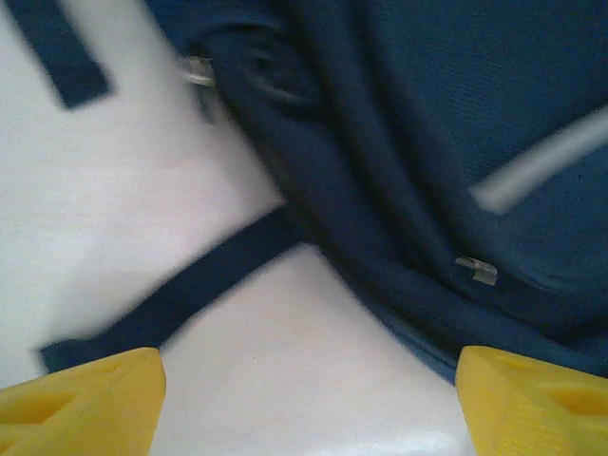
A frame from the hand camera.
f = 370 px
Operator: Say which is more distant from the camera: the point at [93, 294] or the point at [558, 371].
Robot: point at [93, 294]
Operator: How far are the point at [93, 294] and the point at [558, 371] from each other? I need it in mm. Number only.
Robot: 176
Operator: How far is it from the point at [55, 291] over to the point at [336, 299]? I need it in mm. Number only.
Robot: 133
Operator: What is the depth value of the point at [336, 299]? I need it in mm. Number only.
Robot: 195
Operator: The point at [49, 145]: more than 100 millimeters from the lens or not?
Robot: Yes
